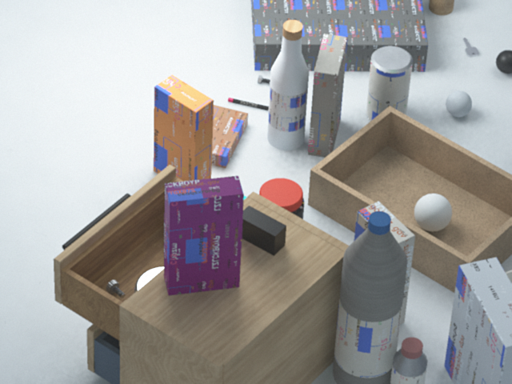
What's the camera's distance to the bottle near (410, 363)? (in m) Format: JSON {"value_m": 3.06}
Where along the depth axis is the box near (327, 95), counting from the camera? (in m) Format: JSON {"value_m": 3.39}
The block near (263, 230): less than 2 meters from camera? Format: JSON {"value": false}
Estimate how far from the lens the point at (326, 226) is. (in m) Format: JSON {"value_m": 3.37}
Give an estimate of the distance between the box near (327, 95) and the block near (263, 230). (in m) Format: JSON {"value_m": 0.46}
